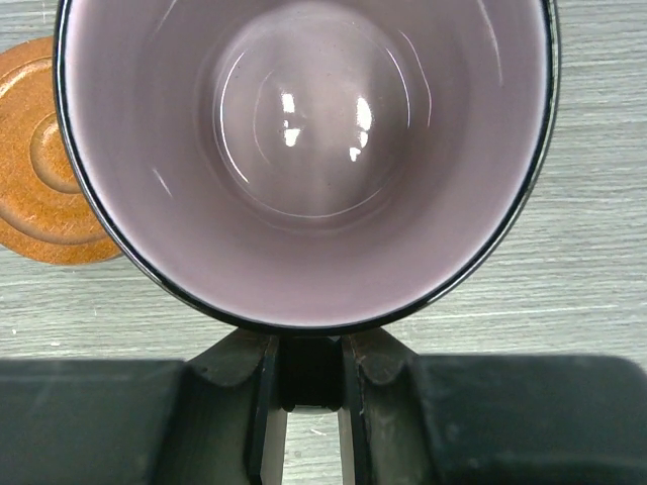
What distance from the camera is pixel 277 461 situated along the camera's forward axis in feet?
0.34

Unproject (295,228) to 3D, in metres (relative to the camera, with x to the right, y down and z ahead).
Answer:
(-0.007, -0.006, 0.130)

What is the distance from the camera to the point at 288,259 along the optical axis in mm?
108

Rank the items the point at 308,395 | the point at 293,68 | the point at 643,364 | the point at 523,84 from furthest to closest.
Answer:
the point at 643,364
the point at 293,68
the point at 308,395
the point at 523,84

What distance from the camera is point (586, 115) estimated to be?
0.20 m

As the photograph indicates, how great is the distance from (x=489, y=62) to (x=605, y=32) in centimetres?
17.4

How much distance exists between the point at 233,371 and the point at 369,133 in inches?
3.87

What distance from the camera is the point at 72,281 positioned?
202mm

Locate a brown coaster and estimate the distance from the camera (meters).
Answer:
[35,182], 0.190 meters

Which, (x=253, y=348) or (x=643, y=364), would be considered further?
(x=643, y=364)

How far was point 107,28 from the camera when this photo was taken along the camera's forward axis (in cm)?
8.2

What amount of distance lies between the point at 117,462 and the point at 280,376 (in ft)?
0.25

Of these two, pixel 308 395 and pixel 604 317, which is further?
pixel 604 317

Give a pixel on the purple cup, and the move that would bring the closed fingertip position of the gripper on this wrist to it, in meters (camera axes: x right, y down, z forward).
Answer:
[303,152], offset (-0.003, -0.052, -0.006)

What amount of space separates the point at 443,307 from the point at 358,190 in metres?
0.10

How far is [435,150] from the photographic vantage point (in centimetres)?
11.0

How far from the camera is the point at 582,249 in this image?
206 mm

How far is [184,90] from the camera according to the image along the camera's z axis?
11.5cm

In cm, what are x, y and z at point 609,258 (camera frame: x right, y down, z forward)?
(15.3, 0.6, 20.7)
